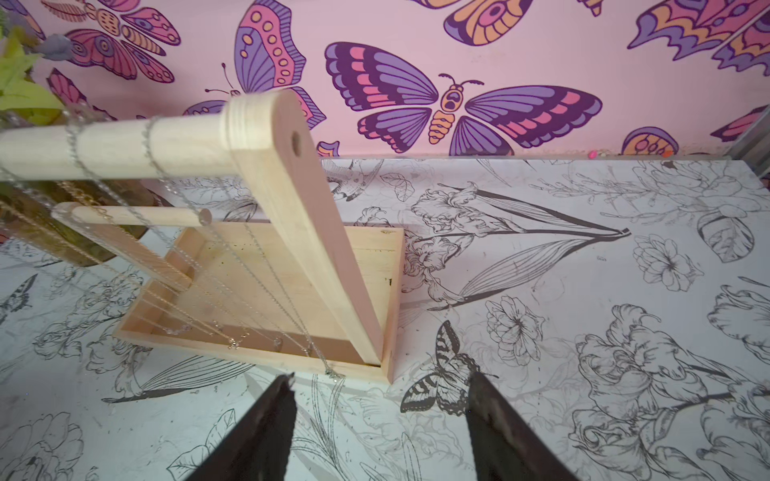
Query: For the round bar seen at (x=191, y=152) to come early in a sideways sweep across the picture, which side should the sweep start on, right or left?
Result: left
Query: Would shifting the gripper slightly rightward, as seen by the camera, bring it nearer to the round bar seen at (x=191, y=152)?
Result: no
